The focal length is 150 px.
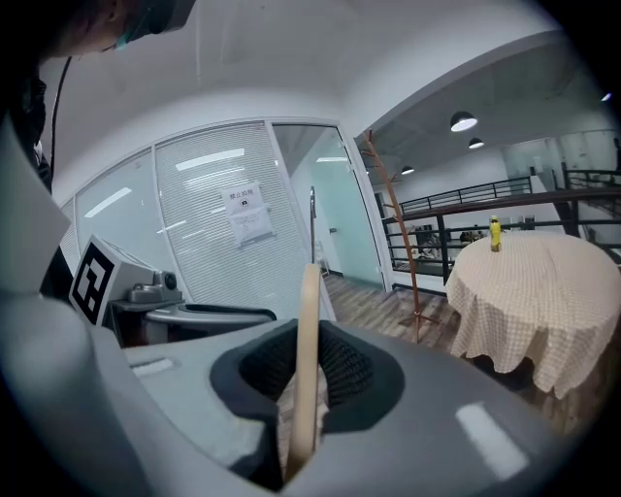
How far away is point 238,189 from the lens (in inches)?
45.24

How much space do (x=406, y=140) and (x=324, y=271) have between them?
6442mm

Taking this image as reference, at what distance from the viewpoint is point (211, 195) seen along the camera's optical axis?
3.476ft

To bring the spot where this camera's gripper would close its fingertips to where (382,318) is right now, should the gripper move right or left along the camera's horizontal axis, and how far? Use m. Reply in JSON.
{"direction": "right", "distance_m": 0.853}

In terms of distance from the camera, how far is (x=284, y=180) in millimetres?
1333

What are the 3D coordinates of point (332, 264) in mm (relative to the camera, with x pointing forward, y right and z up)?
(3182, 484, -357)

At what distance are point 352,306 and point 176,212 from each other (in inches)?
90.64

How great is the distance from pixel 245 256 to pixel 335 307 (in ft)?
5.095

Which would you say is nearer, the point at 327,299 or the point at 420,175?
the point at 327,299

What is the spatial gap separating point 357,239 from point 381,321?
1.195 m

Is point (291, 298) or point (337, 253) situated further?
point (337, 253)

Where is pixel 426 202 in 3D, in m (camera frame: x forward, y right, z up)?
(6.222, 5.970, 2.361)

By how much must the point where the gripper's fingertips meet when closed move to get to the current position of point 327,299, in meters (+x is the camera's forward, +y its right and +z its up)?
(1.419, 0.192, -0.498)

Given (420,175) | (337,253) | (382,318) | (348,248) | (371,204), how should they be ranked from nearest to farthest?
(382,318), (371,204), (348,248), (337,253), (420,175)

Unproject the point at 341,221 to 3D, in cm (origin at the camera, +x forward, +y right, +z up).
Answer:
(234.6, 50.3, 43.2)

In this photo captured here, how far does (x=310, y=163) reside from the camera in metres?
2.460

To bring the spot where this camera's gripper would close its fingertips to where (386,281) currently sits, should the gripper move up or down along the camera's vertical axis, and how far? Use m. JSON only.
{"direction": "down", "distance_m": 0.435}

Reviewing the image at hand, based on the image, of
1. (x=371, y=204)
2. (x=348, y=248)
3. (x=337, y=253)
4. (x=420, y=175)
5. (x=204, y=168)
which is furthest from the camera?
(x=420, y=175)

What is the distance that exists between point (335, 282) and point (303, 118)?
9.195ft

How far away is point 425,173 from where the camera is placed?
5596 mm

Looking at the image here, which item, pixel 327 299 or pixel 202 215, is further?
pixel 327 299

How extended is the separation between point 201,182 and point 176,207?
29.9 centimetres

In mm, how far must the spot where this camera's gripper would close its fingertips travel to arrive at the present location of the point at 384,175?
1144

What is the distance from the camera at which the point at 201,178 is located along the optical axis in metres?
1.018

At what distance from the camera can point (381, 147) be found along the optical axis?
15.971ft

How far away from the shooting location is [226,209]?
1.115 metres

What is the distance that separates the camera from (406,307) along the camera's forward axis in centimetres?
152.6
